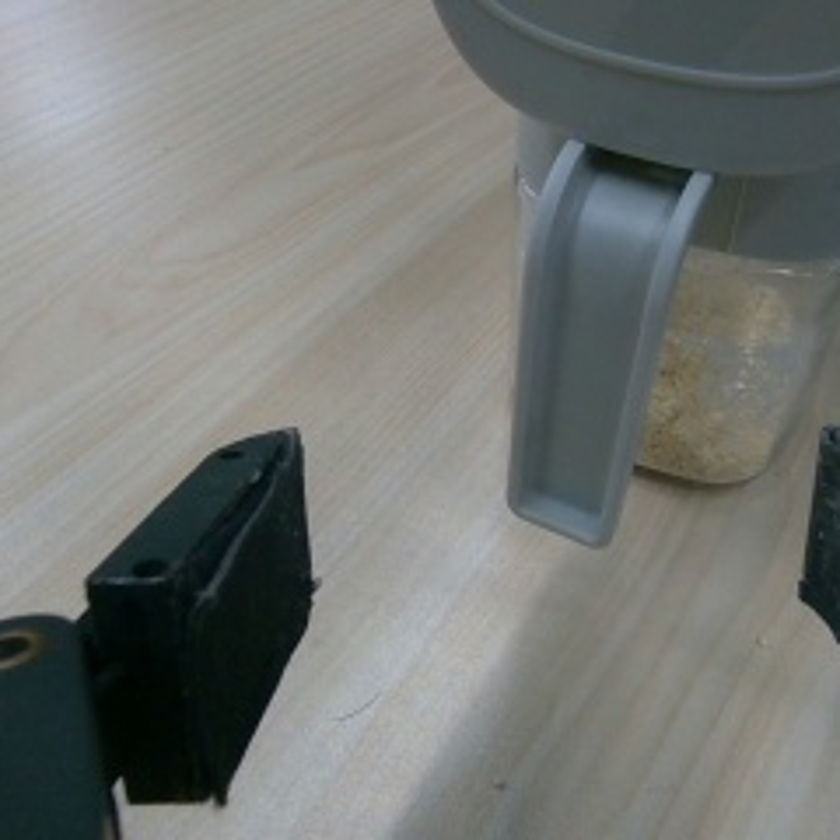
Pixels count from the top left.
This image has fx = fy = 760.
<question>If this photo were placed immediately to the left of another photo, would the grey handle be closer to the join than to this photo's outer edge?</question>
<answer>Yes.</answer>
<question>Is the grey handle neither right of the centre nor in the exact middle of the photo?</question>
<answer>No.</answer>
